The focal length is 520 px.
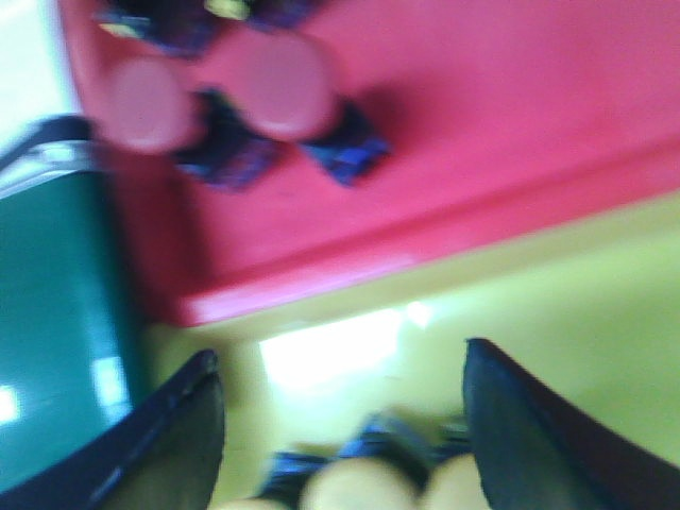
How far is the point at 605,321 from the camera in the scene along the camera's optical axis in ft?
0.71

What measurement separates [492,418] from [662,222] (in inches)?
6.12

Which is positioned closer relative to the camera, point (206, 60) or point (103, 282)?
point (103, 282)

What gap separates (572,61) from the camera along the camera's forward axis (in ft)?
0.75

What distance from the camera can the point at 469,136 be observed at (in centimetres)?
23.7

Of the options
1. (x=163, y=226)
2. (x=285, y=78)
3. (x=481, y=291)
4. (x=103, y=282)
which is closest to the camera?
(x=285, y=78)

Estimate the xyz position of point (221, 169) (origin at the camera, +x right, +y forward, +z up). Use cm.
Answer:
(-5.3, 24.0, 3.4)

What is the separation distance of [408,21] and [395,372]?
6.44 inches

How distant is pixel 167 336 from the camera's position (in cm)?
23.7

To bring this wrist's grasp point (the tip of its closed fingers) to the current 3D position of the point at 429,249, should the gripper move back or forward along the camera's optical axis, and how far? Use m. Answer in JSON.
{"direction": "forward", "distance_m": 0.093}

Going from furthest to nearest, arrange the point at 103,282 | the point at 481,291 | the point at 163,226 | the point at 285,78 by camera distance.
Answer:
the point at 163,226 > the point at 481,291 > the point at 103,282 > the point at 285,78

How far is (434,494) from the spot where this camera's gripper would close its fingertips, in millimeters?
70

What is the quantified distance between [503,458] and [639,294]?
0.15m

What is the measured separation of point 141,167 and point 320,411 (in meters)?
0.14

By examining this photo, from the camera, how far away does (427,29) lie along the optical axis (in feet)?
0.81

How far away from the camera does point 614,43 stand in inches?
8.80

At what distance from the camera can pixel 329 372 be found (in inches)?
9.76

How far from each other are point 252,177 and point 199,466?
184 mm

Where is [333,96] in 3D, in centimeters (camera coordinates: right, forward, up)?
(-0.1, 17.7, 4.9)

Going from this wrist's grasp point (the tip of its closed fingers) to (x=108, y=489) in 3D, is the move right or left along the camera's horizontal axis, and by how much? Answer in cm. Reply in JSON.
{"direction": "left", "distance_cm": 3.1}

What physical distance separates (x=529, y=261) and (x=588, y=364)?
0.157 feet

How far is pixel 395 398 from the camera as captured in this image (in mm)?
239

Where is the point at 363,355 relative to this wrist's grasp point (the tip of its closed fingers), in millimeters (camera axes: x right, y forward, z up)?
(10, 128, -21)

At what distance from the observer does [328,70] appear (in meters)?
0.17

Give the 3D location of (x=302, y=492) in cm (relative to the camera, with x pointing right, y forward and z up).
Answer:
(-1.3, 20.4, -9.7)

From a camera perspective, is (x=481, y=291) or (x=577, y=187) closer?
(x=577, y=187)

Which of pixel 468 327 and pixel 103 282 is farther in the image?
pixel 468 327
